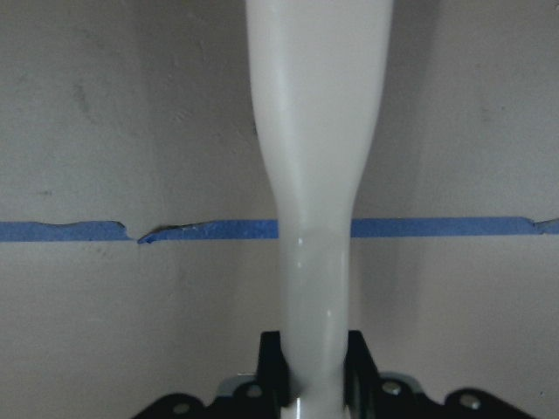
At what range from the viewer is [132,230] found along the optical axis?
183 millimetres

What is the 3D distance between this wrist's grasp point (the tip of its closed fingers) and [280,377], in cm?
3.0

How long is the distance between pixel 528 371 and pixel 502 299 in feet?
0.199

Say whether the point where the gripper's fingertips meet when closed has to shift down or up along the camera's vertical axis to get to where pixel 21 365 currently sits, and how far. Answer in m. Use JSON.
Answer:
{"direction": "down", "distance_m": 0.023}

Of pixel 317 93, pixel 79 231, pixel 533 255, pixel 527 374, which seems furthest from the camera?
pixel 527 374

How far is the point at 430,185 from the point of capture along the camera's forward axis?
18.2cm

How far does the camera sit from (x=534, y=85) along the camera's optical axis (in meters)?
0.166

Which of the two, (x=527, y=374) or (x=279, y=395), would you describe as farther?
(x=527, y=374)

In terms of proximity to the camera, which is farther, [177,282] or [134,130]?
[177,282]

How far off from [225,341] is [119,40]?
15.0 centimetres

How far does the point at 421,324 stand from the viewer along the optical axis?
0.710 ft

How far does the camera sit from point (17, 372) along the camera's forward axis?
21.3 centimetres

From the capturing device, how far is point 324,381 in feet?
0.432

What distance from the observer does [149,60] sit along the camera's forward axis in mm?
154

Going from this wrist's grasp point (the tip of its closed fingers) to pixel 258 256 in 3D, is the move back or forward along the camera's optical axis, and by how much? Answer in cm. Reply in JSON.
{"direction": "forward", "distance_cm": 3.2}

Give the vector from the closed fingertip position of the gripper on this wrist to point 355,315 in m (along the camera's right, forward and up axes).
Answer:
(0.027, 0.051, 0.003)

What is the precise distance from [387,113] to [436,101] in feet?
0.067

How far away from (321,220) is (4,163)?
13.6cm

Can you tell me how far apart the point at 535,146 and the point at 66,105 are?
0.647 ft

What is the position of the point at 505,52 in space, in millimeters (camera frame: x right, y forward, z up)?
(89, 160, 63)

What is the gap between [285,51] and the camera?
10.8cm

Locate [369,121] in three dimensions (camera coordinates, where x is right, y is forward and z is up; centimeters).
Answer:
(2.6, 11.8, 2.6)

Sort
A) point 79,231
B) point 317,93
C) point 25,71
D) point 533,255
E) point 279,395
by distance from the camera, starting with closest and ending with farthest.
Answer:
point 317,93, point 279,395, point 25,71, point 79,231, point 533,255

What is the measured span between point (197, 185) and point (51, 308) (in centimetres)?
9.9

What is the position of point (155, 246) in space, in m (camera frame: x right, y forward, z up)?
(-0.057, 0.187, -0.016)

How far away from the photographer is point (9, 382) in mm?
216

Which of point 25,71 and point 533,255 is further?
point 533,255
